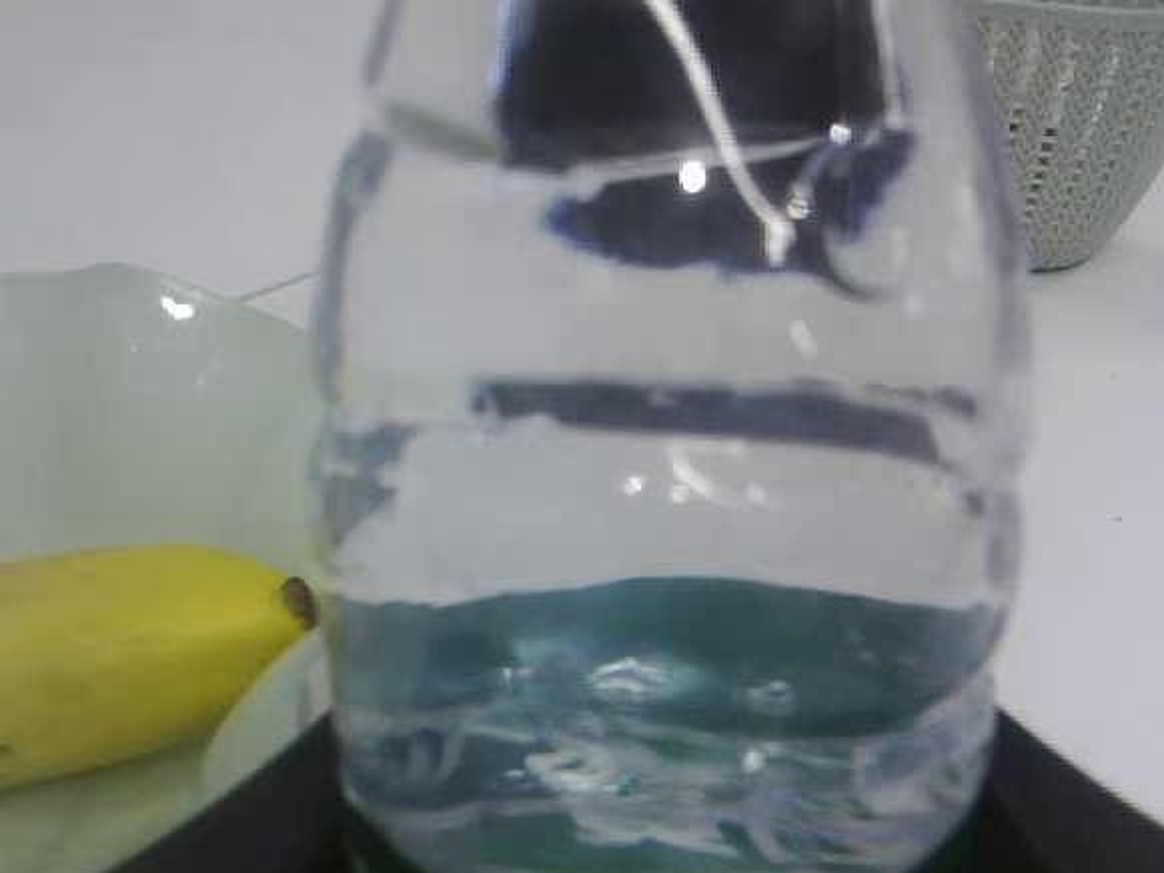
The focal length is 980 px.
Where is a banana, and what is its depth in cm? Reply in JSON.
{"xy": [131, 645], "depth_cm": 15.8}
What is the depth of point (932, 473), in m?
0.269
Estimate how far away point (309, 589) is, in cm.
17.1
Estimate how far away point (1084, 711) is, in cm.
20.0
